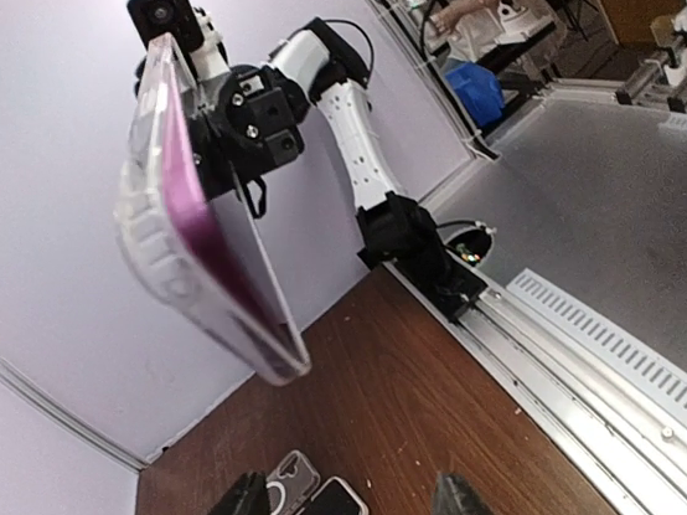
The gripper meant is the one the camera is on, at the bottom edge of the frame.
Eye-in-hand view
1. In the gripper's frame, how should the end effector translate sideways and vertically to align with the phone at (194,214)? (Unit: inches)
1.2 to the left and 2.6 up
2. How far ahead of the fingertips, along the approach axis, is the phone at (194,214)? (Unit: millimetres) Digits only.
8
